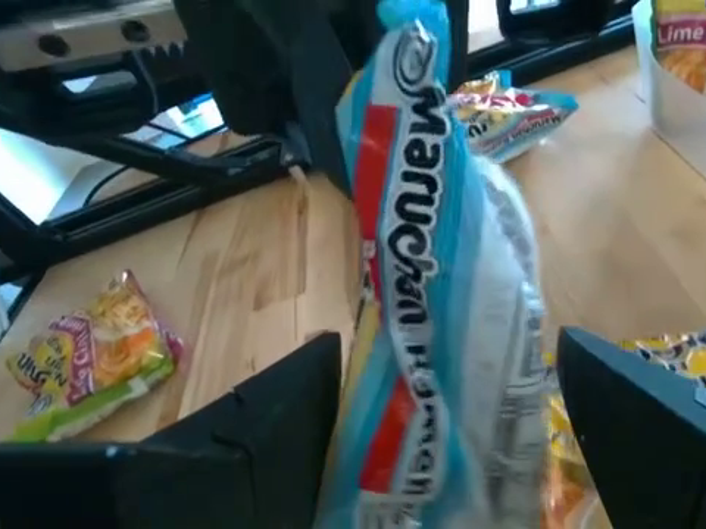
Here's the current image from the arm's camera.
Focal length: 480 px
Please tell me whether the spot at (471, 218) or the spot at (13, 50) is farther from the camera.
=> the spot at (13, 50)
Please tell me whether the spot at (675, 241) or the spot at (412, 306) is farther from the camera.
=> the spot at (675, 241)
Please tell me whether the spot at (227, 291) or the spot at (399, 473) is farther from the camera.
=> the spot at (227, 291)
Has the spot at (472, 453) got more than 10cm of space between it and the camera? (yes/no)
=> no
